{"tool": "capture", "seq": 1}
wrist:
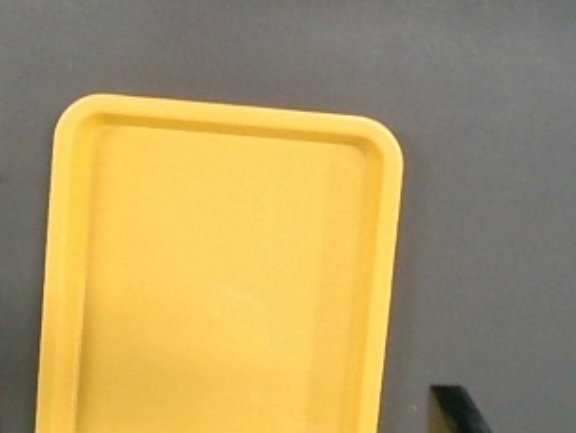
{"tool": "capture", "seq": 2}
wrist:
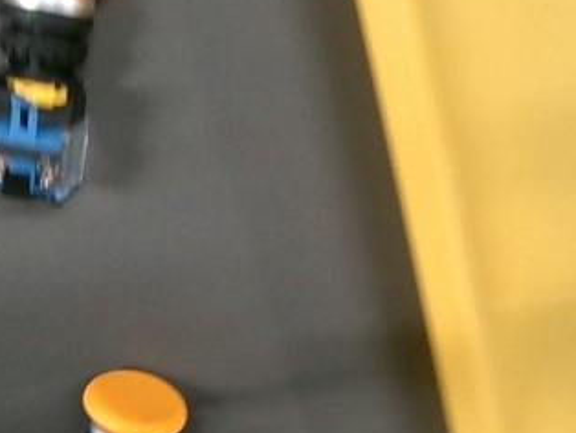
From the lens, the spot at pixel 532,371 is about 11.3in away.
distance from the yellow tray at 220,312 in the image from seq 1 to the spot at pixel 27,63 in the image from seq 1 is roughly 10.0in
